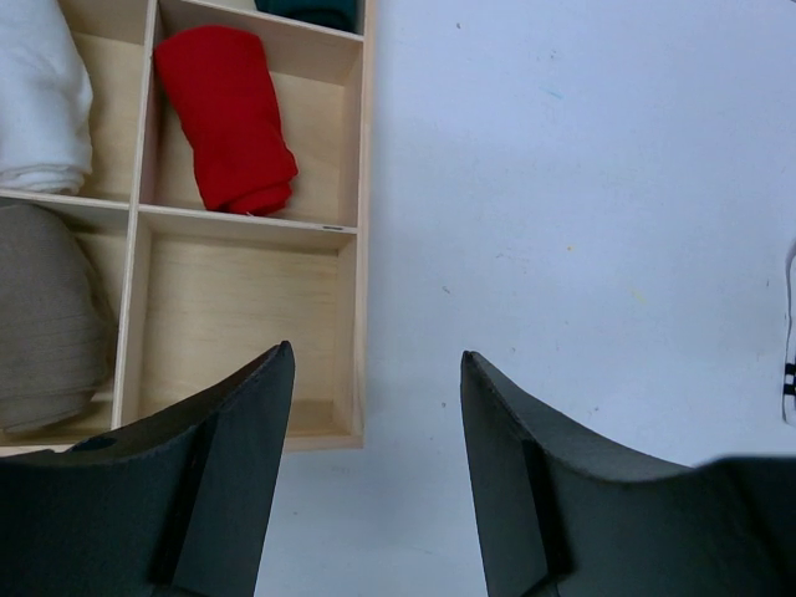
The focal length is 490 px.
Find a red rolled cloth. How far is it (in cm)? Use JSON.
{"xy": [230, 118], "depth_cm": 24.4}
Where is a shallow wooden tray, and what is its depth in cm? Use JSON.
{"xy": [360, 249], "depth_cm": 25.9}
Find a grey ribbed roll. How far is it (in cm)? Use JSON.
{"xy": [44, 323], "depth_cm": 20.7}
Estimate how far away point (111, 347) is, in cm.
24.0
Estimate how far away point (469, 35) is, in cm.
34.9
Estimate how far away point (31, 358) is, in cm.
20.5
